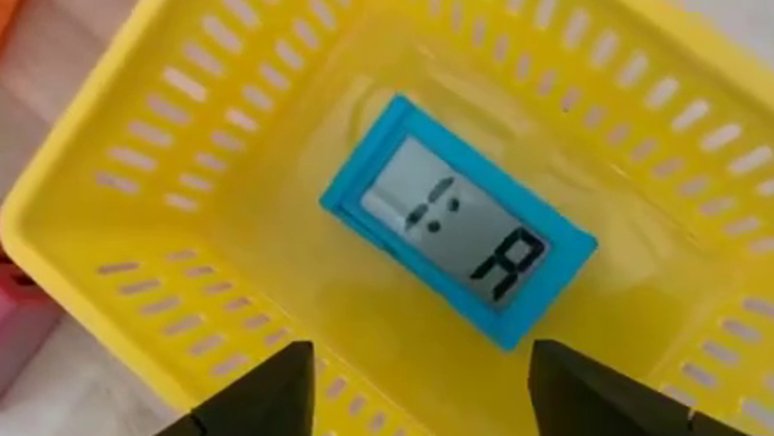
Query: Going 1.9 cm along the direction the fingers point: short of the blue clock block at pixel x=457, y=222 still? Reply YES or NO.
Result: YES
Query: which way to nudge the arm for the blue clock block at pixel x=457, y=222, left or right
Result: right
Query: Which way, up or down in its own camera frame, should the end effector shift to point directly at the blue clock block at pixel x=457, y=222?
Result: up
